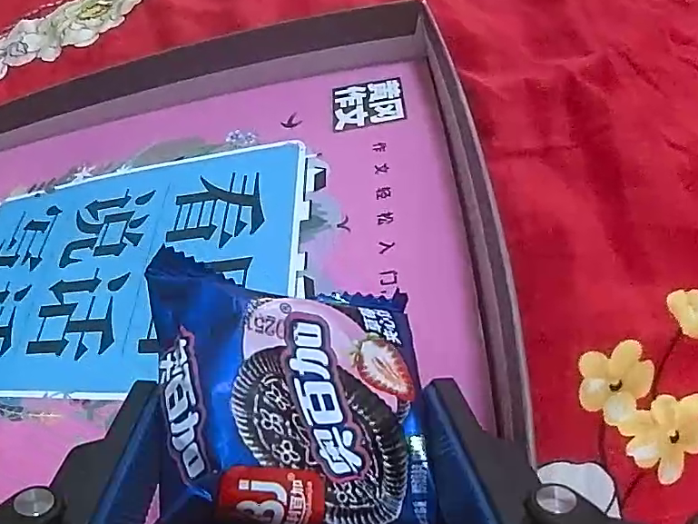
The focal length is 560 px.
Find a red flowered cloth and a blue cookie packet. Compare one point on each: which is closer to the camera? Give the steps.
Red flowered cloth: at (683, 118), depth: about 17.6 cm
Blue cookie packet: at (295, 467), depth: about 9.3 cm
Depths: 9.3 < 17.6
Closer: blue cookie packet
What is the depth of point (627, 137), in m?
0.172
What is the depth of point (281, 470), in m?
0.092
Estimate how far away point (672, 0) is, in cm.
22.7
